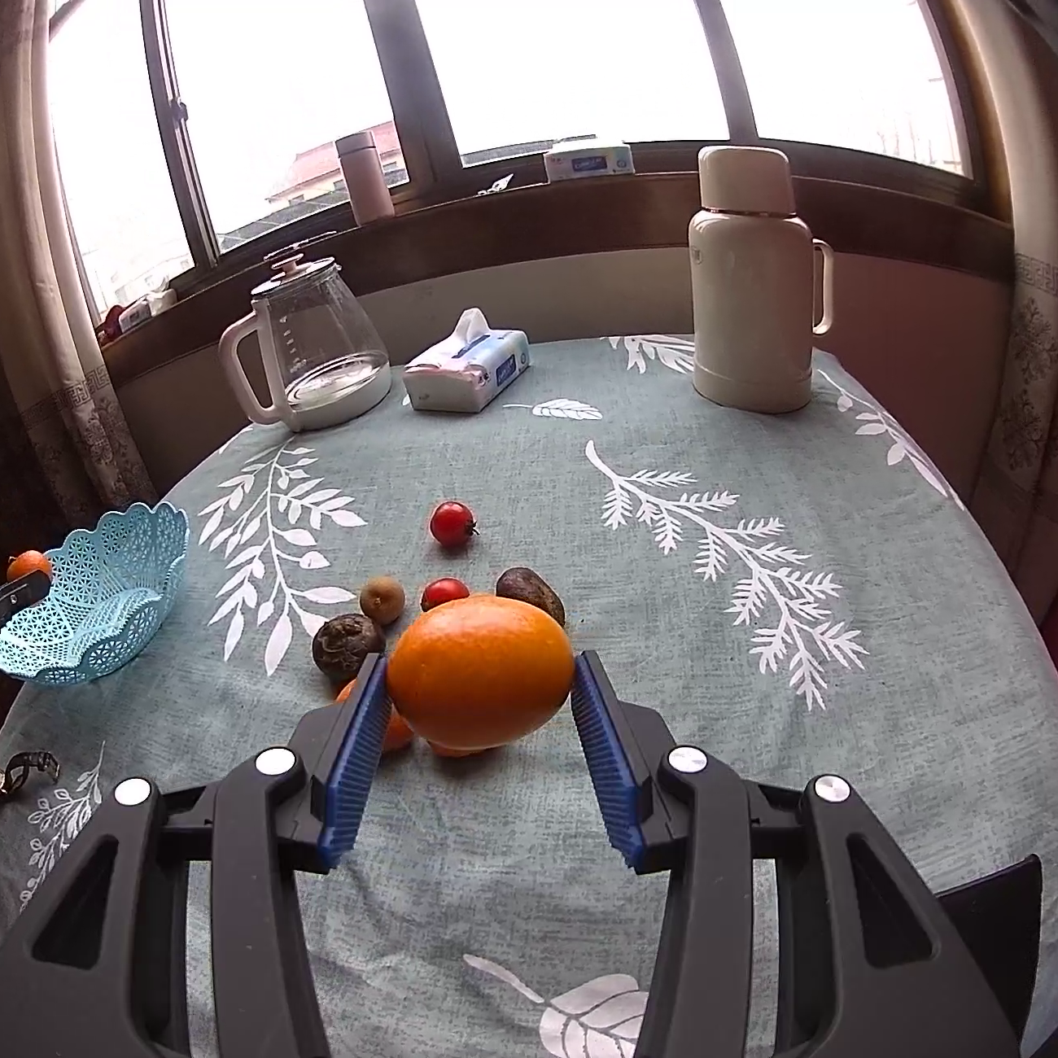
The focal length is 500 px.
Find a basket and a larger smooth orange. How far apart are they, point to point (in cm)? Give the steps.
Basket: pixel (94, 602), depth: about 36.4 cm
Larger smooth orange: pixel (479, 668), depth: about 10.3 cm
Offset in the image plane: about 36.2 cm
Depth offset = 36.4 - 10.3 = 26.1 cm
Total distance = sqrt(offset in the image plane^2 + depth offset^2) = sqrt(36.2^2 + 26.1^2) = 44.6 cm
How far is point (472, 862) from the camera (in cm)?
17.2
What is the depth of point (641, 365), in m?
0.517
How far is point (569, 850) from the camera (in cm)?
16.7
